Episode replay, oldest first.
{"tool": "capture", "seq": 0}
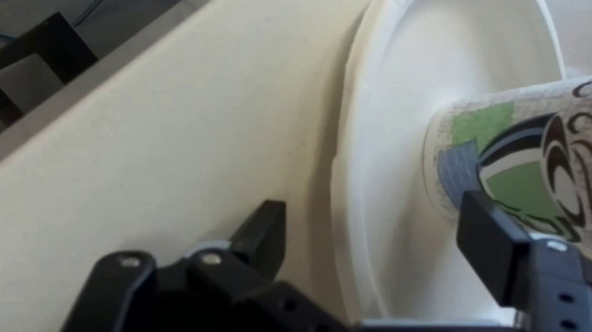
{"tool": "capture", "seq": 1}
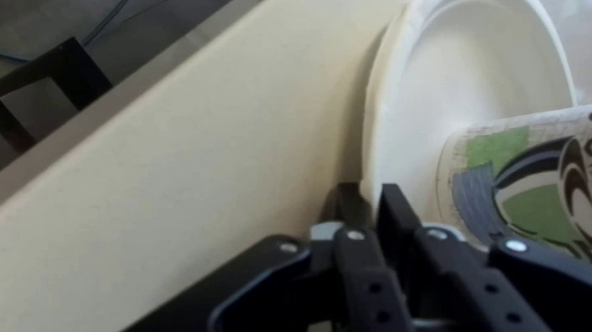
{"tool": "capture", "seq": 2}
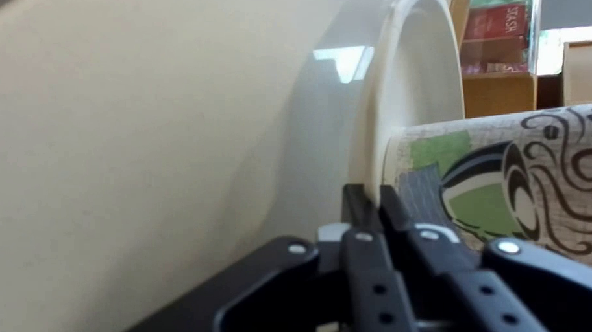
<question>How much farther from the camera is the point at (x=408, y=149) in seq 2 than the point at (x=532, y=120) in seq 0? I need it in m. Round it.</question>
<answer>0.05 m.</answer>
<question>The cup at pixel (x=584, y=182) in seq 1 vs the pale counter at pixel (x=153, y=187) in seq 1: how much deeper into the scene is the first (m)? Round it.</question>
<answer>0.04 m.</answer>
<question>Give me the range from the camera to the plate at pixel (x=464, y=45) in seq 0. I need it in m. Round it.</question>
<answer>0.24 m.</answer>
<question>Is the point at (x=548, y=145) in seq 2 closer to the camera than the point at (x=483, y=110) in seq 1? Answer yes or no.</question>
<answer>Yes.</answer>
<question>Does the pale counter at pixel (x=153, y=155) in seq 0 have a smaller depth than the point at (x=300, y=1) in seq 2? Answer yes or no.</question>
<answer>Yes.</answer>
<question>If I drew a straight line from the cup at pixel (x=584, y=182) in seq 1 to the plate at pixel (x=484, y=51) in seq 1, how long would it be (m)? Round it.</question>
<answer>0.10 m.</answer>
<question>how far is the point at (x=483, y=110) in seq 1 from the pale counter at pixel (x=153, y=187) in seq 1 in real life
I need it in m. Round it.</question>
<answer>0.19 m.</answer>
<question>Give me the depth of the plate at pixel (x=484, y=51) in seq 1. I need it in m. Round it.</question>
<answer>0.25 m.</answer>
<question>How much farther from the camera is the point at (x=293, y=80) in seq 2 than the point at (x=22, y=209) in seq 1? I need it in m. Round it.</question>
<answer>0.11 m.</answer>
